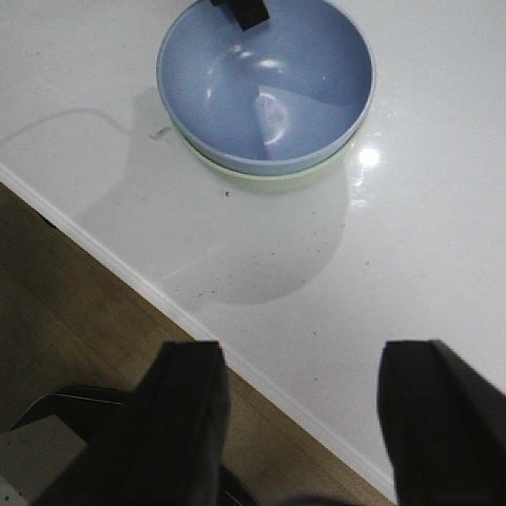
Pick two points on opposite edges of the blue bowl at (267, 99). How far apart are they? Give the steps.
Actual span: about 13.5 cm
Edges: (158, 88), (372, 88)
Apparent span = 372 - 158 = 214 px
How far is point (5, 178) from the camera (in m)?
0.389
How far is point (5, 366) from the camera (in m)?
1.119
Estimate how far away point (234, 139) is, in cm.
37.7
